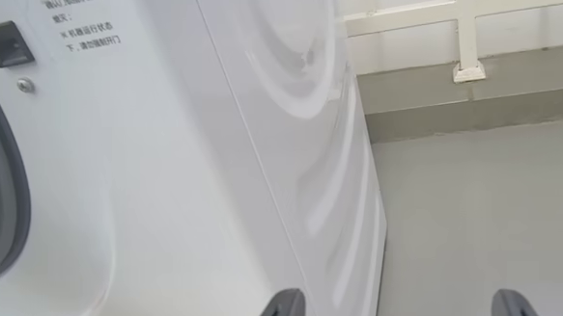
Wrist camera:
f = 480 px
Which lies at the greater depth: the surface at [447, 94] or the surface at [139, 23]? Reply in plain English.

The surface at [447, 94] is the more distant one.

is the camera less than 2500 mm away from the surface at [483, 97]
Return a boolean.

True

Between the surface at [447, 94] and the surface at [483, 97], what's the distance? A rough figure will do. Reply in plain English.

They're about 92 mm apart.

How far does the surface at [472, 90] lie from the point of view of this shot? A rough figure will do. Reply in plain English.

Somewhere near 1091 mm.

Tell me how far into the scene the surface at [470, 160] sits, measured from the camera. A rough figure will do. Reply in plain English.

971 mm from the camera.

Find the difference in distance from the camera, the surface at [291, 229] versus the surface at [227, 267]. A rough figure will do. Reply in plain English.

Looks like 55 mm.

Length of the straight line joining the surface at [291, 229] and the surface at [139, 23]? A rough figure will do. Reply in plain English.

Looks like 185 mm.

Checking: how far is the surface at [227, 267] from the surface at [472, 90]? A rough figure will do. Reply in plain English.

roughly 926 mm

